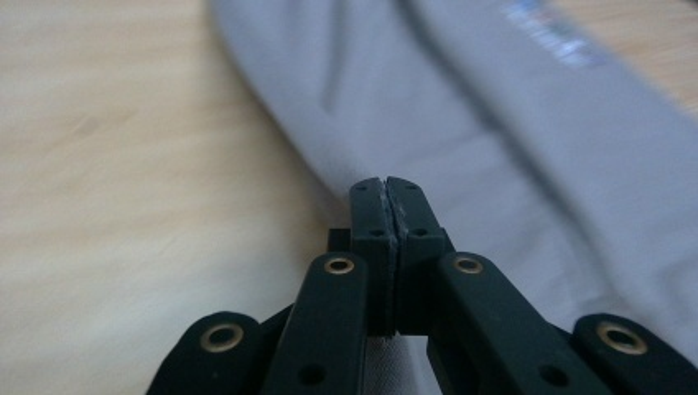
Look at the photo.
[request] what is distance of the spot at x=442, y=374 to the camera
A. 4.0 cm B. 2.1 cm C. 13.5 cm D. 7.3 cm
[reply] D
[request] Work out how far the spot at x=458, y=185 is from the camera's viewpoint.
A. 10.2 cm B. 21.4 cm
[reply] B
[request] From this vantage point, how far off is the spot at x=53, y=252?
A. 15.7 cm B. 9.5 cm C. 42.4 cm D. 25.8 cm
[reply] A
